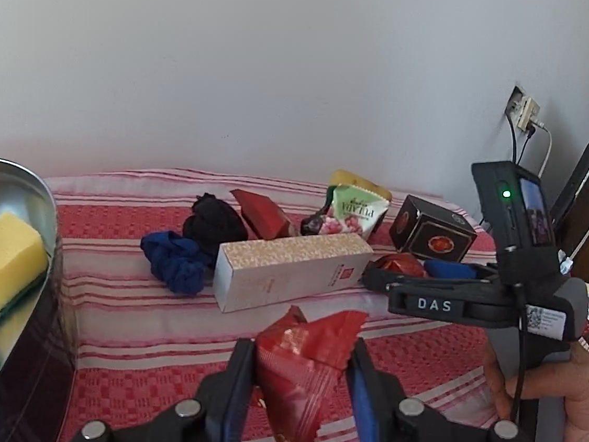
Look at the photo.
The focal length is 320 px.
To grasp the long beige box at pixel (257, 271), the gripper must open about 4.6 cm.
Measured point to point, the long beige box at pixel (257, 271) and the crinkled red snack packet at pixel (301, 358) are 10.4 cm apart.
